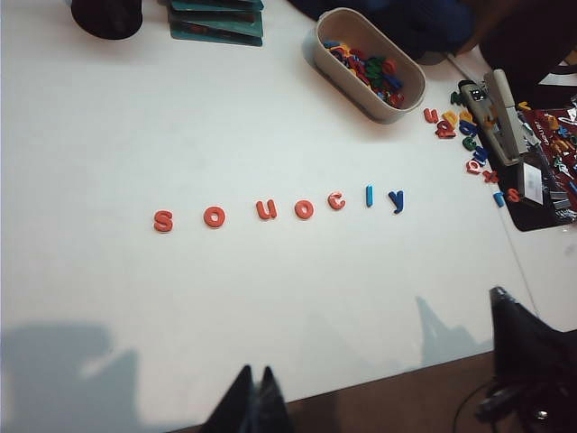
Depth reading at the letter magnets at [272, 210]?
51.0 cm
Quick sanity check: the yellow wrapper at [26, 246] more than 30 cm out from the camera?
This image doesn't seem to have a yellow wrapper in it.
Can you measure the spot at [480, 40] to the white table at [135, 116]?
62.3 cm
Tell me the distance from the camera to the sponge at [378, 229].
The camera can't see the sponge from here.
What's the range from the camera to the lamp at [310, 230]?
I can't find the lamp in this picture.
